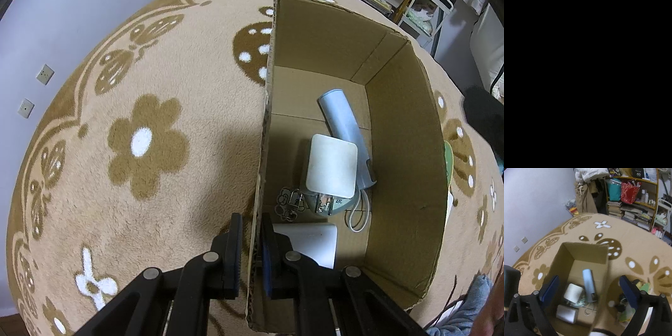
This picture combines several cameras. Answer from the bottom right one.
[request] How wide does the hand have to open to take the cylinder at (588, 281)? Tell me briefly.
[reply] I'd put it at 3.2 cm.
[request] how far between the cluttered bookshelf at (635, 200) and the box at (587, 252)
Tell me briefly.
[reply] Straight line: 95.9 cm.
[request] Could you check which is nearer to the camera, the box at (587, 252) or the cluttered bookshelf at (635, 200)? Tell me briefly.
[reply] I'd say the box.
[request] Find the distance between the cylinder at (588, 281) and the camera. Tell me briefly.
[reply] I'd estimate 23.5 cm.
